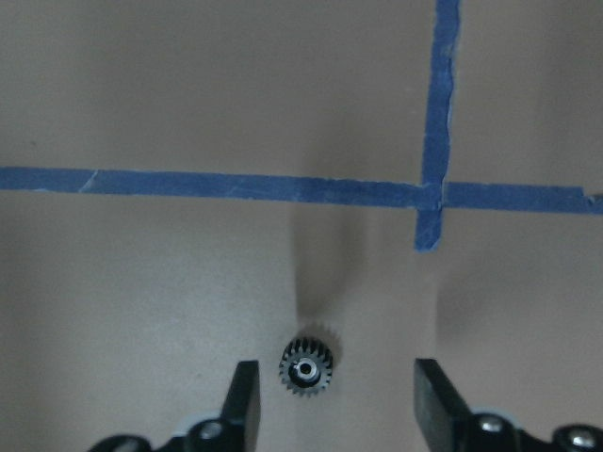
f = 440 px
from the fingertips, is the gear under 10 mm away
No.
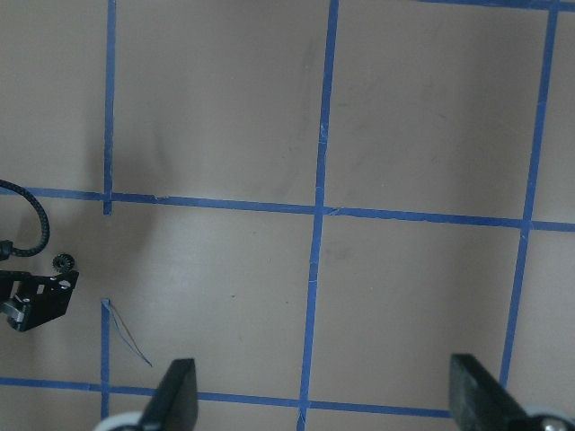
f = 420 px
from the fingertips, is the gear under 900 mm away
Yes.
